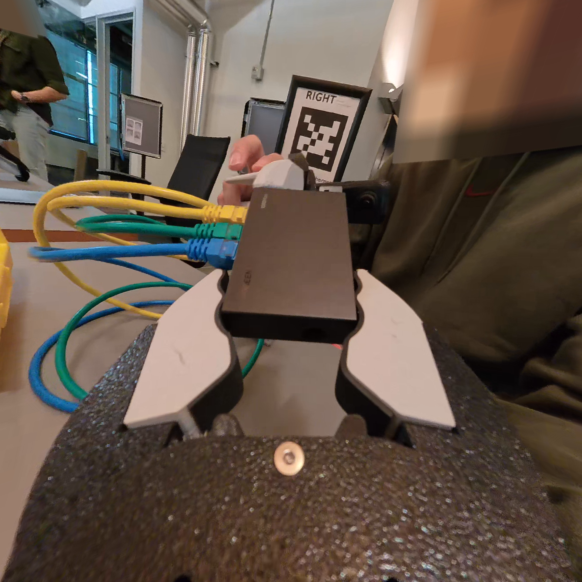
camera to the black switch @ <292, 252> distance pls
11.3 centimeters
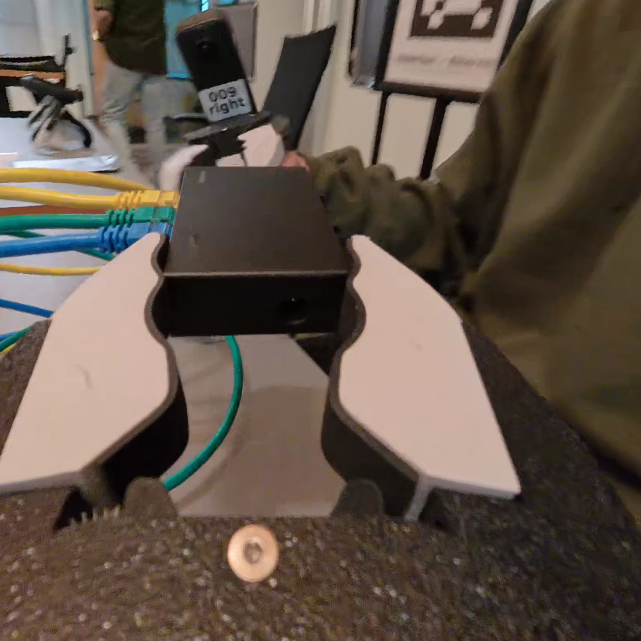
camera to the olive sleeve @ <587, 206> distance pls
28.7 centimeters
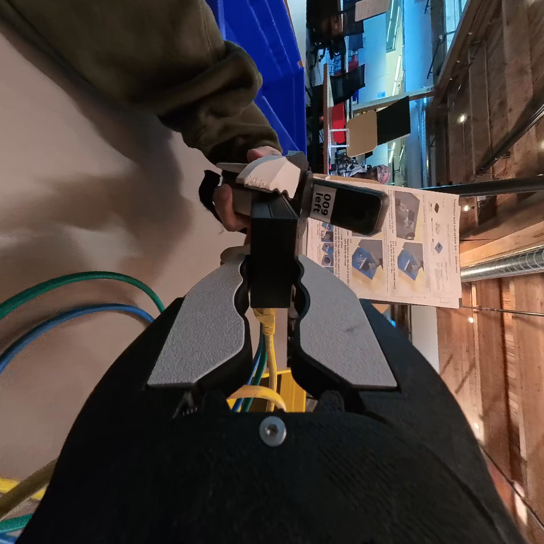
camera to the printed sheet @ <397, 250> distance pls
57.1 centimeters
